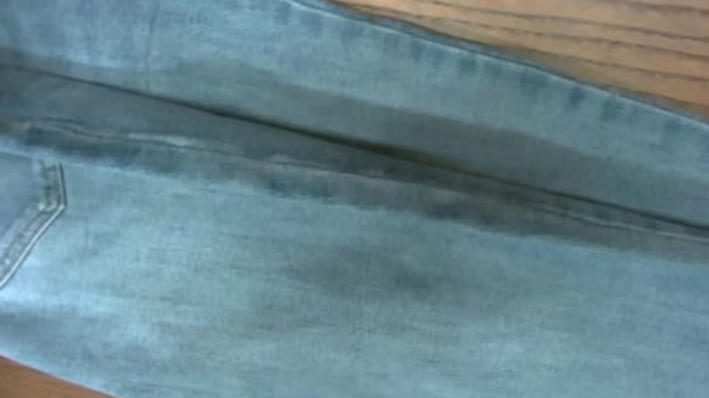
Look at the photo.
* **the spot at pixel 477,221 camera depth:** 0.27 m
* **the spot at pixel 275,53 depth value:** 0.27 m
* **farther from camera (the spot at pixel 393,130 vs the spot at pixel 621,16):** the spot at pixel 393,130
